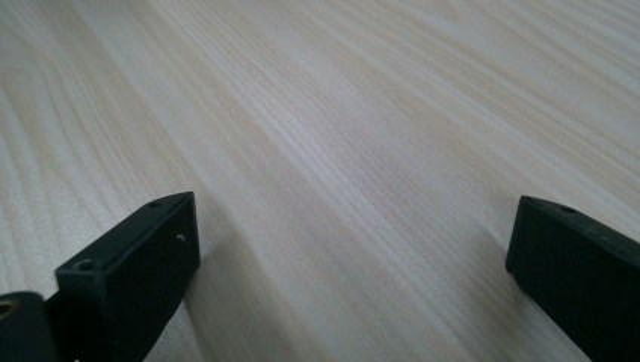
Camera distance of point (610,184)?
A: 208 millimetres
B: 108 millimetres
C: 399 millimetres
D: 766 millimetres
B
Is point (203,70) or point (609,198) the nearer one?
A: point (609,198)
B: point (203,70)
A
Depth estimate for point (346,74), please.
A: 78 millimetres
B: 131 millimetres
B
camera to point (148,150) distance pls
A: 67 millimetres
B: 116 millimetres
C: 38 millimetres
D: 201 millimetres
B
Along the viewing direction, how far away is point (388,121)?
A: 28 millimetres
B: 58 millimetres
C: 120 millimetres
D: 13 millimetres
C
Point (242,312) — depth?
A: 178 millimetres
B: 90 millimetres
B
